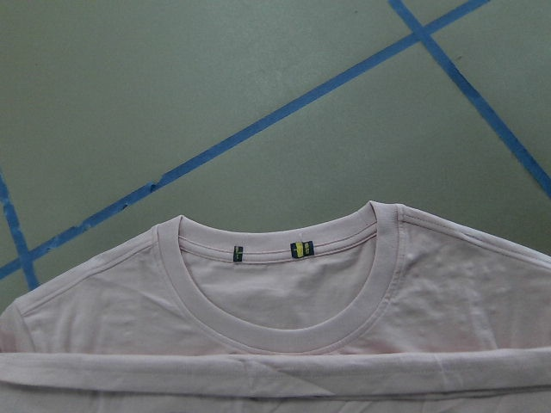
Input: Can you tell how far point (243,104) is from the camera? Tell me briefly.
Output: Depth: 35.2 cm.
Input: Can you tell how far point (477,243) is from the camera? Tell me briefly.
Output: Depth: 29.1 cm.
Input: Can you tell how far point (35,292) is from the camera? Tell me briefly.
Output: Depth: 32.9 cm.
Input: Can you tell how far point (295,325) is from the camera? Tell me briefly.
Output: Depth: 29.3 cm.
